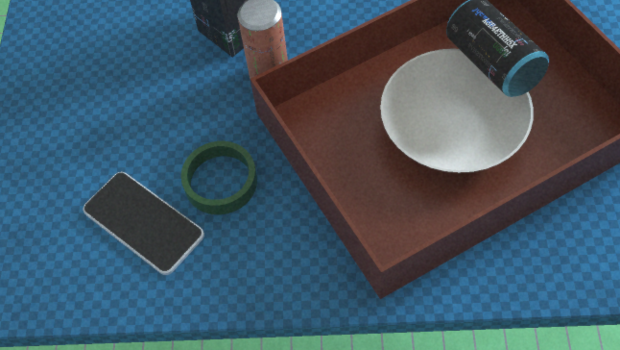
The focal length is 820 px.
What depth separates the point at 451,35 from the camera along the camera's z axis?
101.7 centimetres

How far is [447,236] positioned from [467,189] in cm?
12.3

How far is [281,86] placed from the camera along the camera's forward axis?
104.1cm

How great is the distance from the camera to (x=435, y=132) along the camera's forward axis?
1029 mm

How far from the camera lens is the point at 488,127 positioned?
1027mm

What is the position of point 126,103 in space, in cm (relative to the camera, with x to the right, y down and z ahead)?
(-24.6, -9.6, 108.9)

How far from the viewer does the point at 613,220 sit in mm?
961

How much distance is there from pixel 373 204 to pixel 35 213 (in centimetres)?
41.8

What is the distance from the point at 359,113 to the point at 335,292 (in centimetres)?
24.6

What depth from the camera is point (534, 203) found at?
949 mm

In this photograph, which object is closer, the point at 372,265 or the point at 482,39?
the point at 372,265

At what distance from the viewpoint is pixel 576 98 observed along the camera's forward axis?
3.433ft

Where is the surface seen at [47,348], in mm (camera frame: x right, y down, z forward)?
(-528, 349, 1641)

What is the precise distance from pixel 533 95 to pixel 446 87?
110 mm

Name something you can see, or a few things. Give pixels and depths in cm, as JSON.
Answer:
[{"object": "phone", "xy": [144, 223], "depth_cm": 98.6}, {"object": "bowl", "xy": [453, 113], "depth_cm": 104.1}, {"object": "can", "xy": [497, 47], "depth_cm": 96.1}]

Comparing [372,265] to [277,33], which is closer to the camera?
[372,265]

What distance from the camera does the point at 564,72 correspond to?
1.068 m
